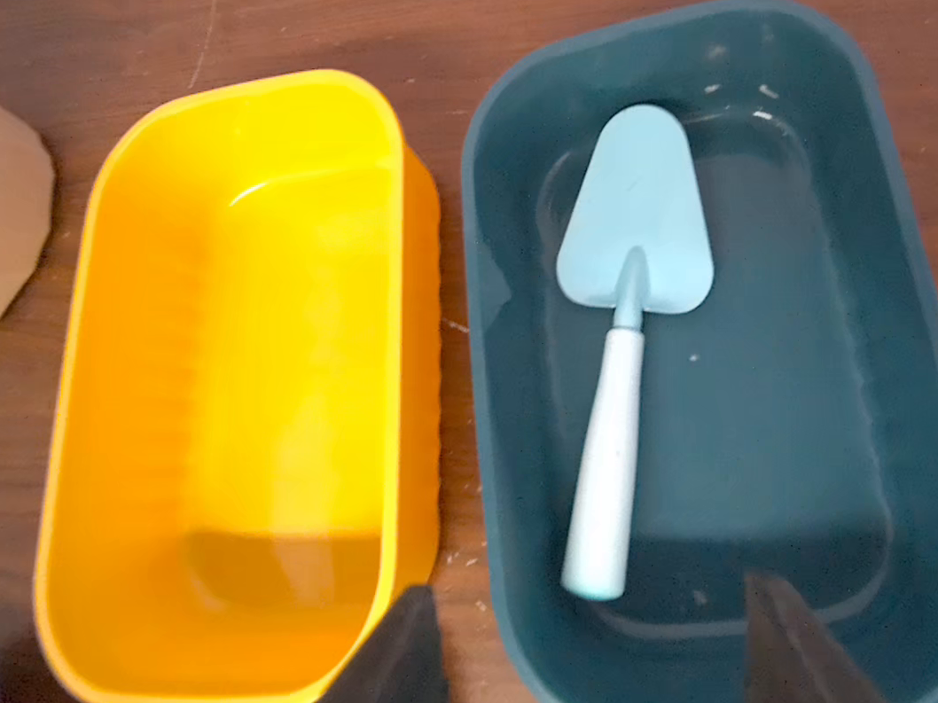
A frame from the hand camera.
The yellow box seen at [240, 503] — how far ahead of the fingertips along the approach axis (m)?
Something like 0.163 m.
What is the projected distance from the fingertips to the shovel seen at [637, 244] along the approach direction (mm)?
186 mm ahead.
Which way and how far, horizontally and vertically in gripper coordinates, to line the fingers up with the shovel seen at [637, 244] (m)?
Aligning the claw with the shovel seen at [637, 244] in gripper coordinates takes 0.035 m to the right and 0.021 m down.
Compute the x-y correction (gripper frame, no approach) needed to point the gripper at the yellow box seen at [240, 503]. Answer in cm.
Aligning the claw with the yellow box seen at [240, 503] in the gripper frame takes 16.5 cm to the left and 14.7 cm down.
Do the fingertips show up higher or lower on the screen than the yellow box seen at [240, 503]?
In the picture, the fingertips appear lower than the yellow box seen at [240, 503].
